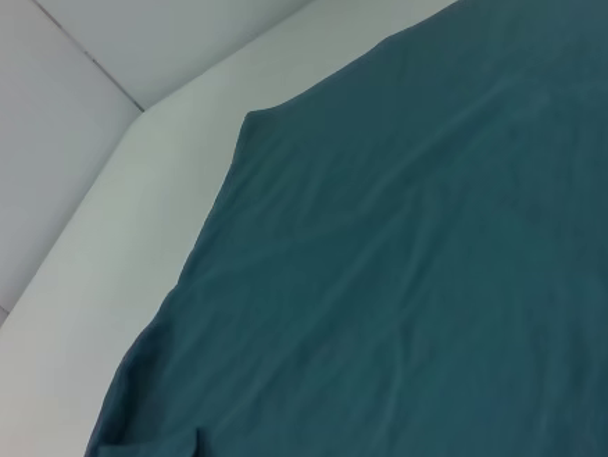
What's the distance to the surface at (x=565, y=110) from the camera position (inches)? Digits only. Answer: 20.2
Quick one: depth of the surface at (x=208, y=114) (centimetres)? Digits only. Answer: 102.1
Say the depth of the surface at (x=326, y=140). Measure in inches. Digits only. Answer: 28.3
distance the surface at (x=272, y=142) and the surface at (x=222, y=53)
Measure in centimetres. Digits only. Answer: 38.9
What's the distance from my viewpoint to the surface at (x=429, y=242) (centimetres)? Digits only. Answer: 51.3
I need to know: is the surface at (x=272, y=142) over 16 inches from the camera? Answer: Yes.
